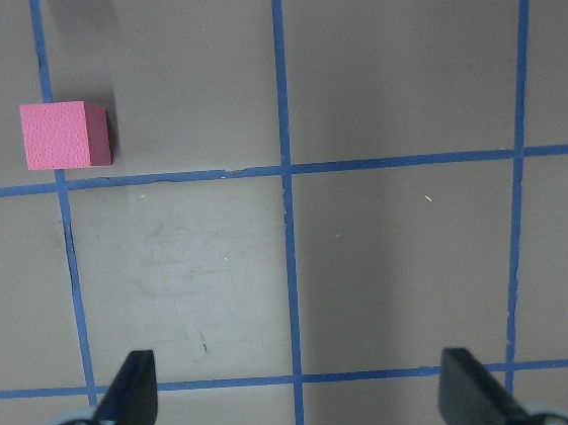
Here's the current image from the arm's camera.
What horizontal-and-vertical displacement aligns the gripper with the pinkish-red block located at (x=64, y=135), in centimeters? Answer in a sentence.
The move is 20.2 centimetres left and 7.7 centimetres up.
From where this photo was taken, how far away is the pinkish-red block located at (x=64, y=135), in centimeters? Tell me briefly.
Looks like 43.6 centimetres.
